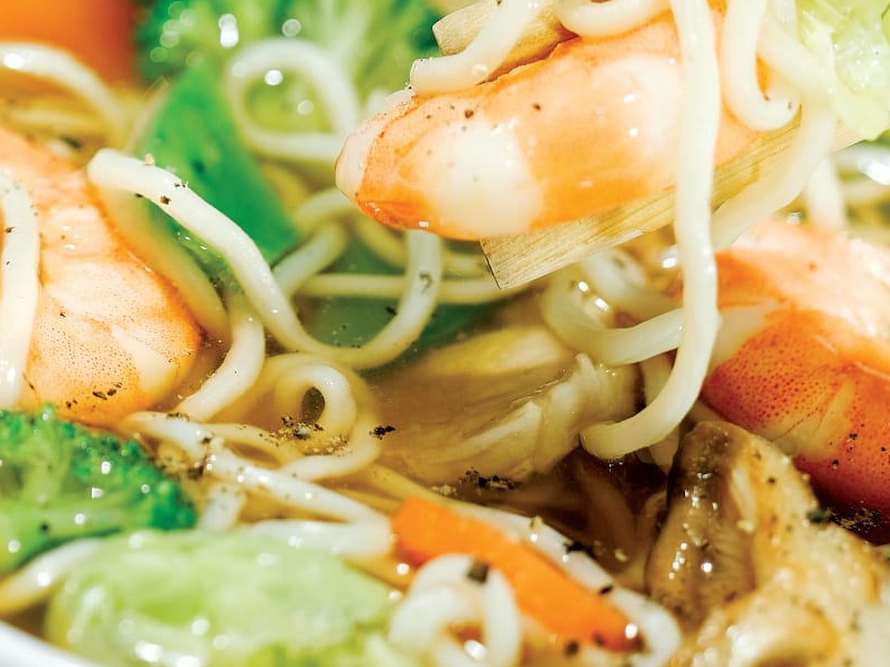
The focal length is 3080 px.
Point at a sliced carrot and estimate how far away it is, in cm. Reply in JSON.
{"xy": [518, 568], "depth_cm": 31.2}
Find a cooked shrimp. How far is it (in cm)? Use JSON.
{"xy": [530, 141], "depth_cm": 31.2}
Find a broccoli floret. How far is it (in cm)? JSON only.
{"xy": [52, 488], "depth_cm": 31.7}
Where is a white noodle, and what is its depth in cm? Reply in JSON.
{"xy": [713, 72], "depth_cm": 31.5}
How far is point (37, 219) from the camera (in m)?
0.357
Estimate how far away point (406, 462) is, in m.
0.342
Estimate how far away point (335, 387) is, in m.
0.352
